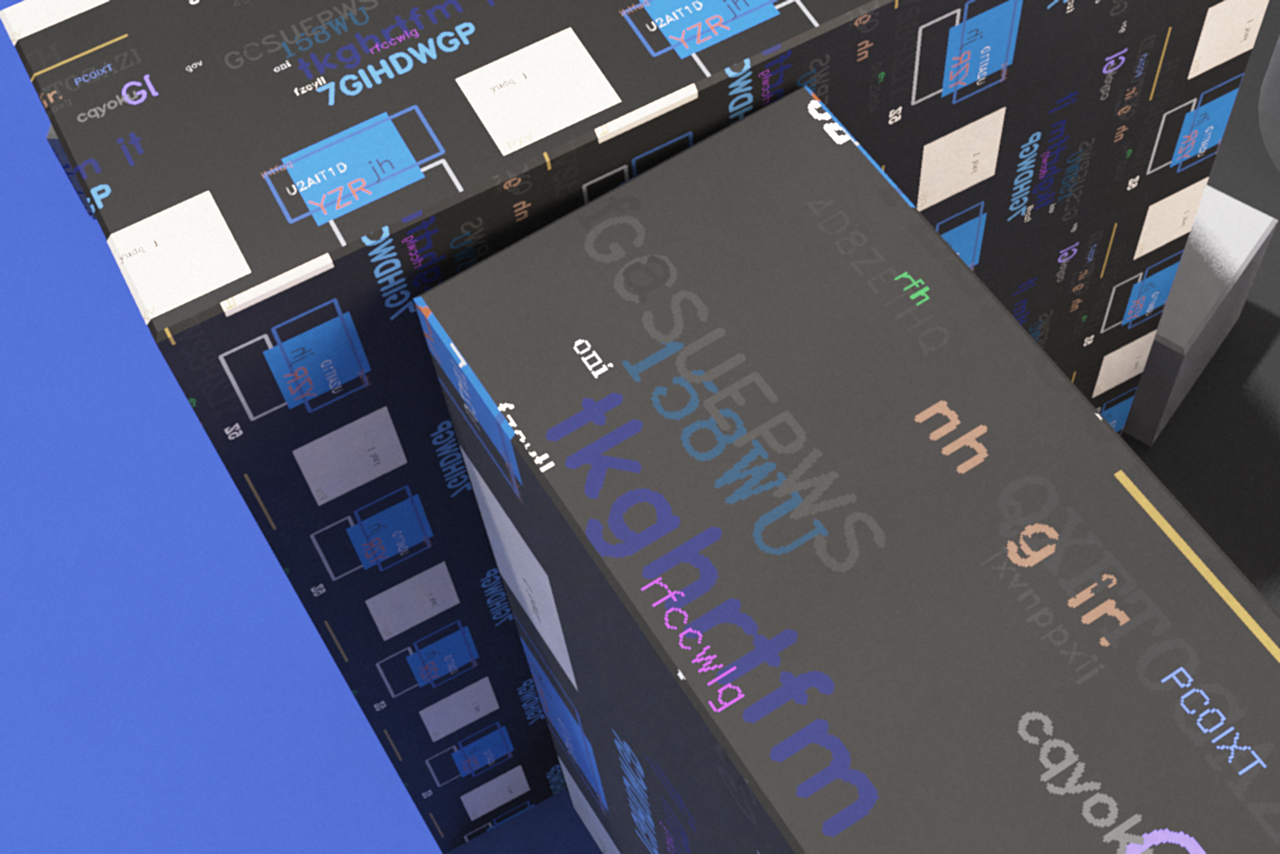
Comparing the spot at pixel (660, 790) with the spot at pixel (1173, 472), the nearer to the camera is the spot at pixel (660, 790).
Comparing the spot at pixel (359, 556) with the spot at pixel (562, 232), the object at greater depth is the spot at pixel (359, 556).
The vector from the spot at pixel (640, 57) to the spot at pixel (1173, 472) has a length of 0.248 m.
The depth of the spot at pixel (800, 450) is 0.211 m.
Seen from the camera, the spot at pixel (1058, 414) lies at a depth of 0.211 m.
The spot at pixel (640, 57) lies at roughly 0.231 m from the camera.
Measured in 3D, the distance from the spot at pixel (800, 450) to the spot at pixel (660, 790) is 0.070 m.
